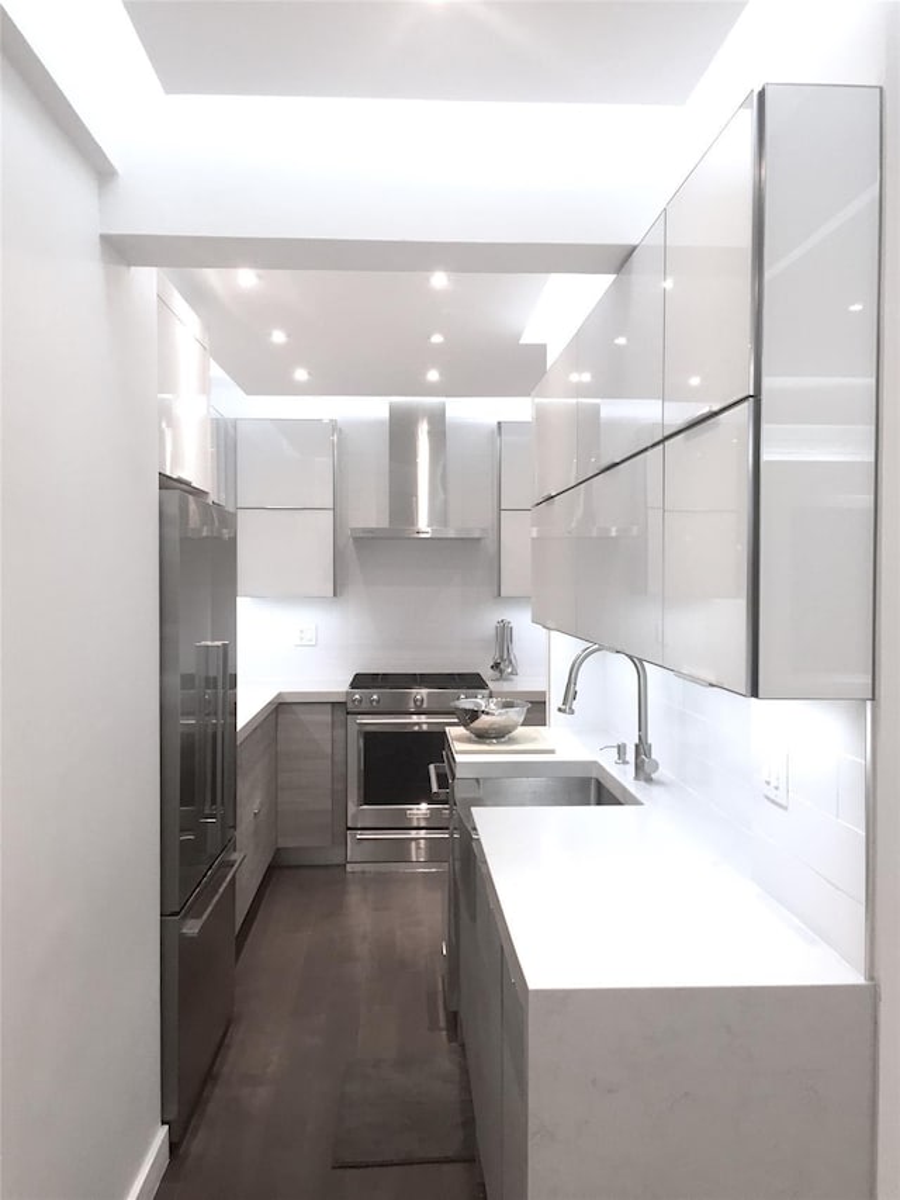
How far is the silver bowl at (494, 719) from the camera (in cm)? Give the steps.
Opposite edges: (454, 711), (526, 714)
Actual span: about 25.3 cm
Span in the image = sqrt((526 - 454)^2 + (714 - 711)^2) = 72 px
Focal length: about 850 px
Depth = focal length * actual span / span in the image = 850 * 25.3 / 72 = 298.7 cm
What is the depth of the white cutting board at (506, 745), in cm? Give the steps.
Opposite edges: (447, 739), (553, 740)
Actual span: about 37.8 cm
Span in the image = sqrt((553 - 447)^2 + (740 - 739)^2) = 106 px
Depth = focal length * actual span / span in the image = 850 * 37.8 / 106 = 303.1 cm
